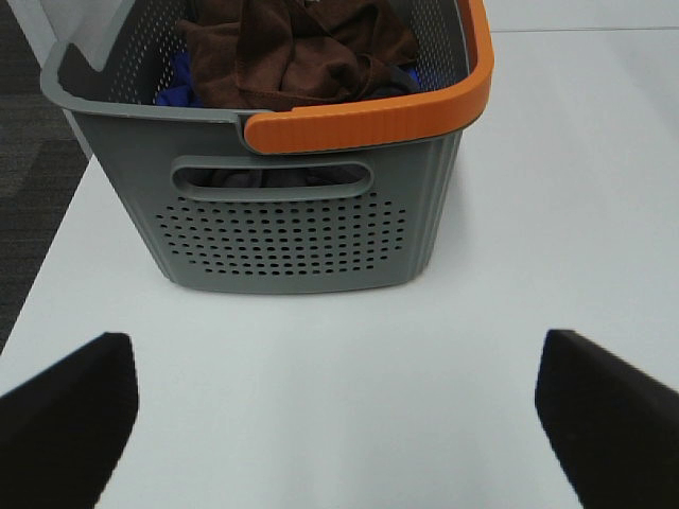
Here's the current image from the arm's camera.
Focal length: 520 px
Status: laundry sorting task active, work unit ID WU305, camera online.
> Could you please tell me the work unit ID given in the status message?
WU305
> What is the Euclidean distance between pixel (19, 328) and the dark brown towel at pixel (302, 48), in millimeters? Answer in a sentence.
Pixel (19, 328) and the dark brown towel at pixel (302, 48) sit about 323 millimetres from each other.
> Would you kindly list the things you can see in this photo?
Laundry basket, orange handle, cloths, white surface, gripper fingers
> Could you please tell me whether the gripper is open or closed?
The gripper is open.
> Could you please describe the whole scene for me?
A grey perforated basket with an orange handle sits on a plain white surface, holding brown and blue fabric. Two dark gripper fingers reach in from the lower left and lower right, with nothing between them. A dark area is visible beyond the surface on the left.
